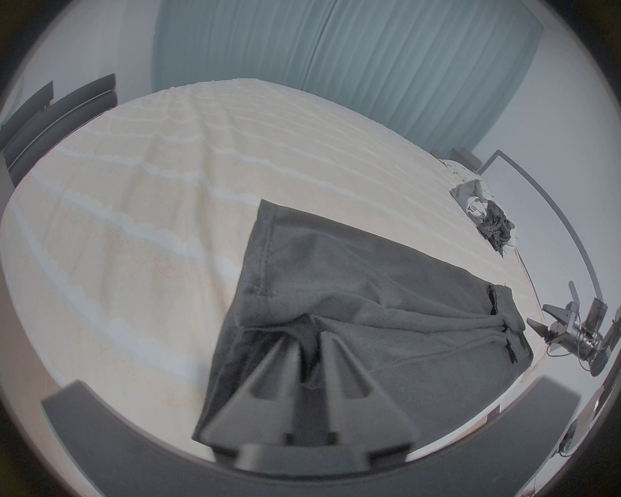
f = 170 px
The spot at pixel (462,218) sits forty-three centimetres from the camera.
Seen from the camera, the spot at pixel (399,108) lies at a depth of one hundred seven centimetres.
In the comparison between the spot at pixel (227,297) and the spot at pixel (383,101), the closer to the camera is the spot at pixel (227,297).
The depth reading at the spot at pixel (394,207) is twenty-six centimetres.
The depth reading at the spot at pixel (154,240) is eleven centimetres.
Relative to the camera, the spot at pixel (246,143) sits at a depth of twenty-two centimetres.
